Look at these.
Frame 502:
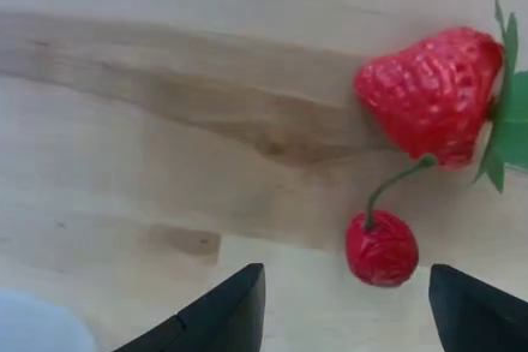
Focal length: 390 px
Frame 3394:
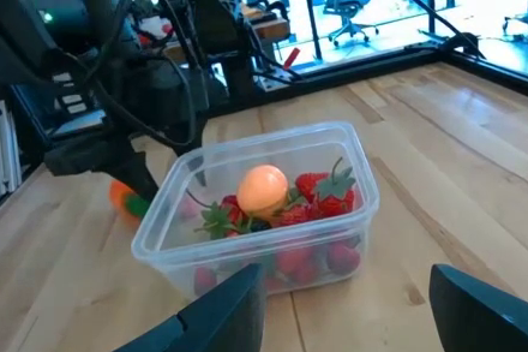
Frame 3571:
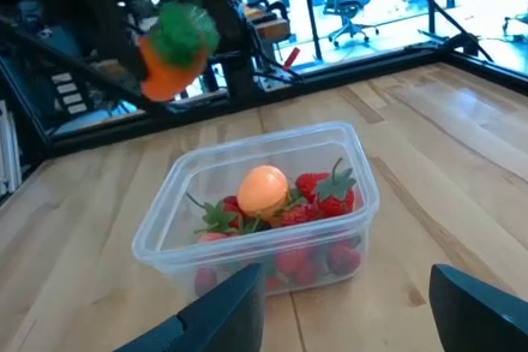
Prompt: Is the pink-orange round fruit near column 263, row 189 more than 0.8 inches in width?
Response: Yep

